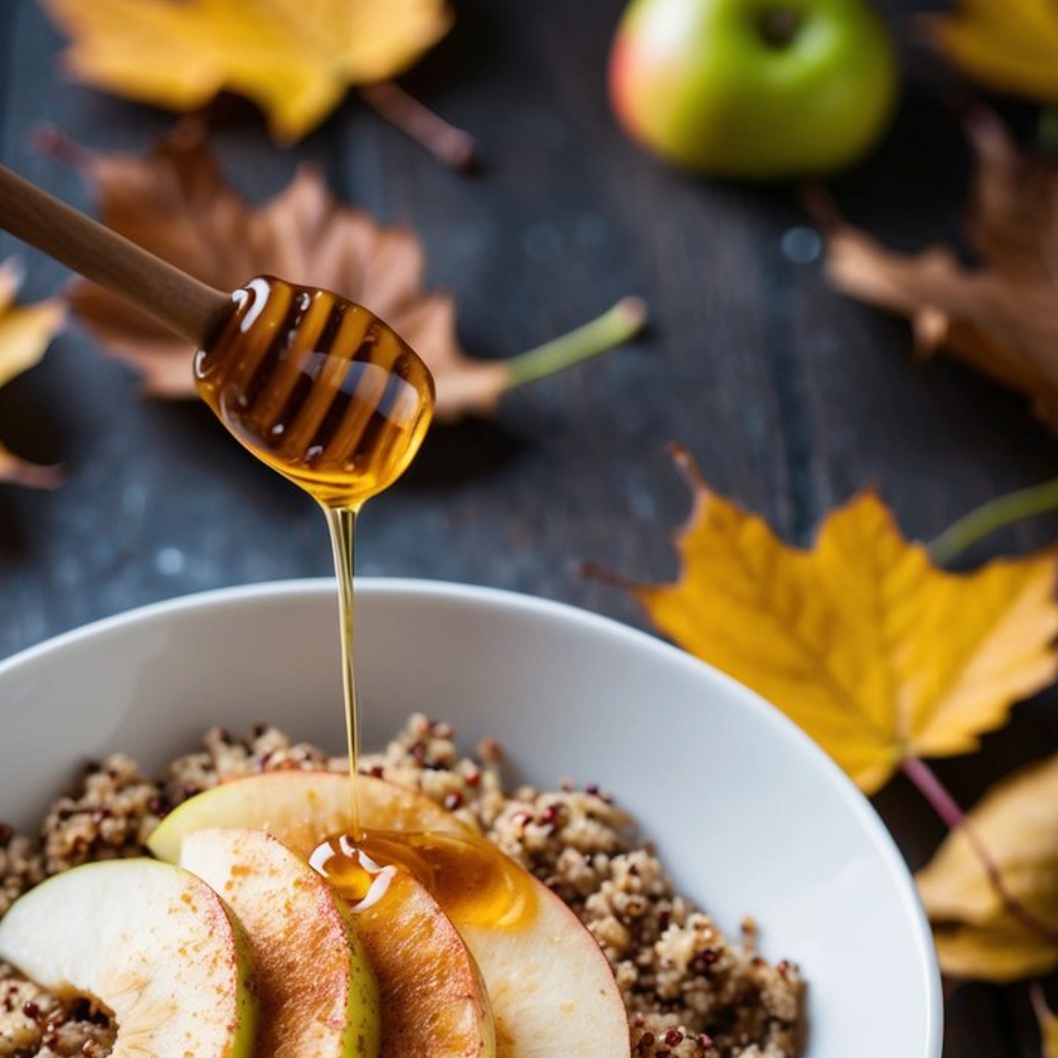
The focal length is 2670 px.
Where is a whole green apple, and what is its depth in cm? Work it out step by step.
Pixel: (755, 62)
Endpoints: (613, 44), (897, 79)
Apparent span = √((897 − 613)² + (79 − 44)²) = 286 px
Real span ≈ 6.3 cm
Depth = focal length × real span / apparent span = 2670 × 6.3 / 286 = 58.8 cm
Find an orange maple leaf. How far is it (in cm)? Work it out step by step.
Pixel: (862, 631)
Endpoints: (622, 583), (1055, 677)
Apparent span = √((1055 − 622)² + (677 − 583)²) = 443 px
Real span ≈ 8.2 cm
Depth = focal length × real span / apparent span = 2670 × 8.2 / 443 = 49.4 cm
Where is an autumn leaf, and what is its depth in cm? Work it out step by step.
Pixel: (298, 254)
Endpoints: (53, 145), (635, 330)
Apparent span = √((635 − 53)² + (330 − 145)²) = 611 px
Real span ≈ 12.8 cm
Depth = focal length × real span / apparent span = 2670 × 12.8 / 611 = 55.9 cm
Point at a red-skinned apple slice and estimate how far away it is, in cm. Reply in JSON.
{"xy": [513, 966], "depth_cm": 42.1}
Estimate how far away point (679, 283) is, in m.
0.590
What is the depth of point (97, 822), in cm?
44.6
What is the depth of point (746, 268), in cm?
59.2
